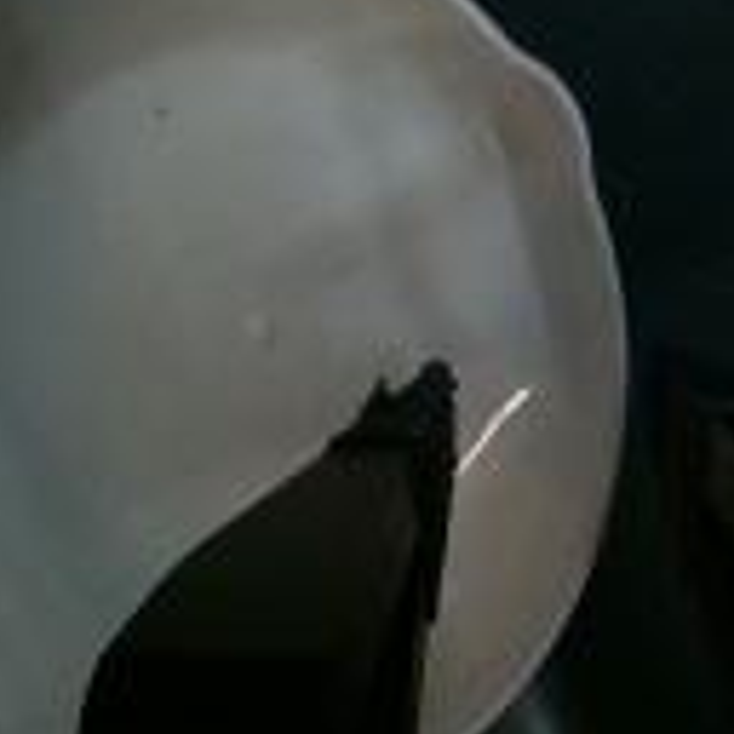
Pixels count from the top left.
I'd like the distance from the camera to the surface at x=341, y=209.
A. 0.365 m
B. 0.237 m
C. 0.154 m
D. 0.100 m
C
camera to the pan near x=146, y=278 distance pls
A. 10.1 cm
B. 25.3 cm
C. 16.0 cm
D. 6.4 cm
C
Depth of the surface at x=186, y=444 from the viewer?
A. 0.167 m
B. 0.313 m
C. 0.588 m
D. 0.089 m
A
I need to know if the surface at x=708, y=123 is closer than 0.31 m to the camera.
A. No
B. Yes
B
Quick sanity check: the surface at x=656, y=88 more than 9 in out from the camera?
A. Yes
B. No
B
